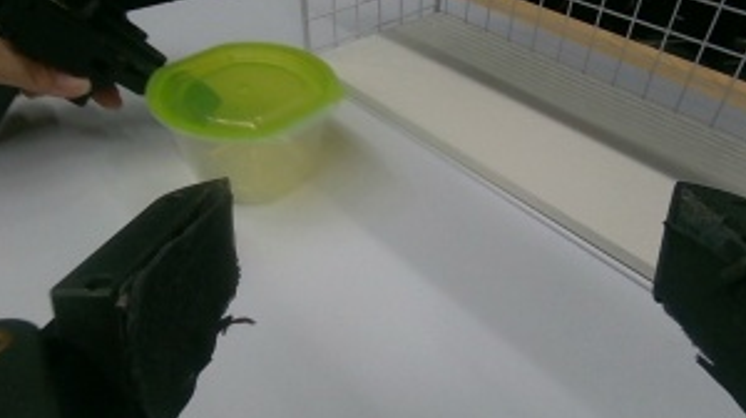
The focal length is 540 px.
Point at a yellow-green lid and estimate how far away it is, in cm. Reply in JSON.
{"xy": [237, 93], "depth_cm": 33.5}
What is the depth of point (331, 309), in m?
0.268
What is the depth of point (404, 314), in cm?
26.8
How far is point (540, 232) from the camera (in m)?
0.314
